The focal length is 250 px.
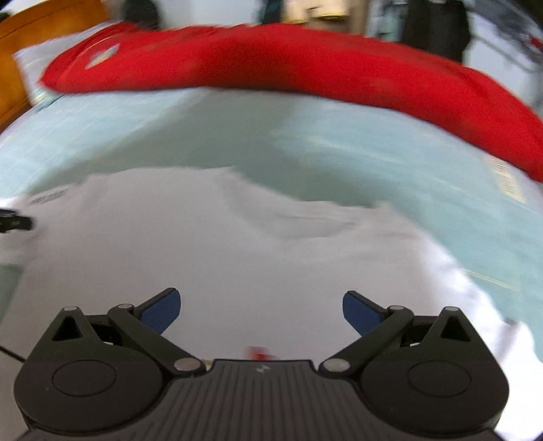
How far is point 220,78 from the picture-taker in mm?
437

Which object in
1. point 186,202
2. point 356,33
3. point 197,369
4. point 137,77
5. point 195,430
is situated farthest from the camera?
point 356,33

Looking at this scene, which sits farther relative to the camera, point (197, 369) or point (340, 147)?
point (340, 147)

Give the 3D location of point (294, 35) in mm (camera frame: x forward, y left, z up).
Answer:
(452, -74, 459)

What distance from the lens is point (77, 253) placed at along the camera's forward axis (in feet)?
0.699

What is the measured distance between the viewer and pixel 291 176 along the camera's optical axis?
0.283 metres

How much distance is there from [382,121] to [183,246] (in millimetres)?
382

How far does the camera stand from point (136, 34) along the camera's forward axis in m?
0.623

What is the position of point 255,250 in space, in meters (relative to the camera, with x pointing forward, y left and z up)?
(0.216, 0.006, -0.014)

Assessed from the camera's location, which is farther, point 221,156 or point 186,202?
point 221,156

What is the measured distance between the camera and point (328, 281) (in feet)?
0.650

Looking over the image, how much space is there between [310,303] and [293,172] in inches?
6.31

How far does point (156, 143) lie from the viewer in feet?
1.107

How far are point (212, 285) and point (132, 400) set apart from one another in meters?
0.157

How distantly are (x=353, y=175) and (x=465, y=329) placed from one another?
9.79 inches

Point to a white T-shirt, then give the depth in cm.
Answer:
[210, 244], 22.0 cm

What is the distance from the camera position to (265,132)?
1.126ft

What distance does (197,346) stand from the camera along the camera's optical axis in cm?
16.8
